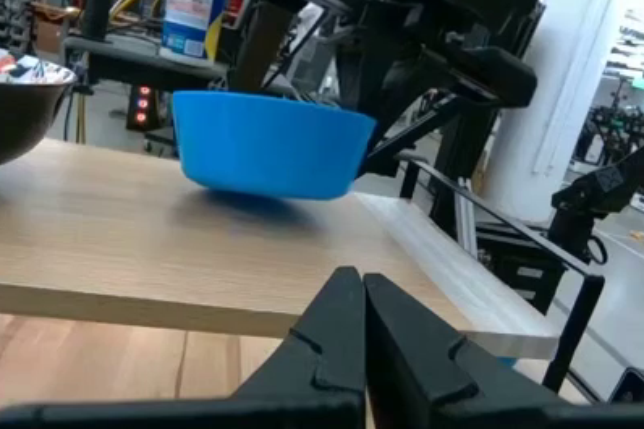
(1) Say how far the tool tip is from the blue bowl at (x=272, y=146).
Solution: 6.4 inches.
